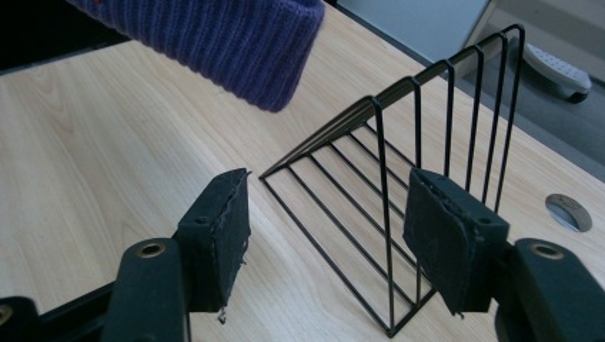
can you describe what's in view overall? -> a black wire rack sits on a light wood-look tabletop, between the two dark jaws of a gripper. a purple-blue ribbed knit item pokes in from the top, and there's a round hole in the table over on the right.
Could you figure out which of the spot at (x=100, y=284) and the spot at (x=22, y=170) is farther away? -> the spot at (x=22, y=170)
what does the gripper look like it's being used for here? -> it seems to be lining up to grab the black wire rack on the table.
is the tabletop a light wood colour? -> yes, it's pale wood-look
